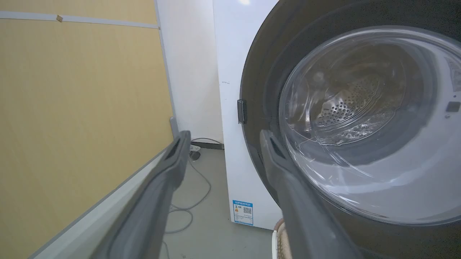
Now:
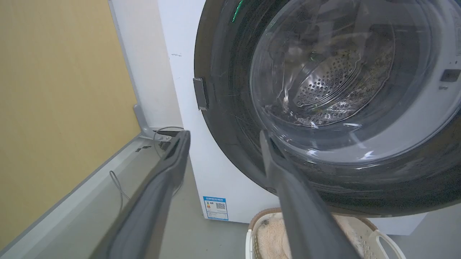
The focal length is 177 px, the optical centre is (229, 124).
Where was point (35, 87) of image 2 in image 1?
[100, 100]
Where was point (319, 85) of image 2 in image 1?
[342, 107]
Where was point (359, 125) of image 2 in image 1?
[374, 145]
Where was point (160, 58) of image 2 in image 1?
[196, 78]
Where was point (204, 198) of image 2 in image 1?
[233, 201]
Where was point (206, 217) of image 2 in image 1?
[232, 220]
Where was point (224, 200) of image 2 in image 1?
[251, 205]
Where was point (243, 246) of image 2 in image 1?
[266, 251]
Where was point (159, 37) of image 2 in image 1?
[197, 61]
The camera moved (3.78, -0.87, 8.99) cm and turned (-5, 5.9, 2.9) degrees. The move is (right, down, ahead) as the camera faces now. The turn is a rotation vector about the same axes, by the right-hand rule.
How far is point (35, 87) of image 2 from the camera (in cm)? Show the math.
In image 1: (100, 100)
Lens distortion: too large to triangulate
Estimated depth ≈ 53.8 cm
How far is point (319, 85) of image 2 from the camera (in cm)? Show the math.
In image 1: (342, 107)
Lens distortion: small
Corrected for the turn = (342, 107) rotated by (5, -5.9, -2.9) degrees = (318, 88)
Disparity in y = 88 - 85 = 3 px, too small to triangulate
Estimated depth ≈ 35.8 cm
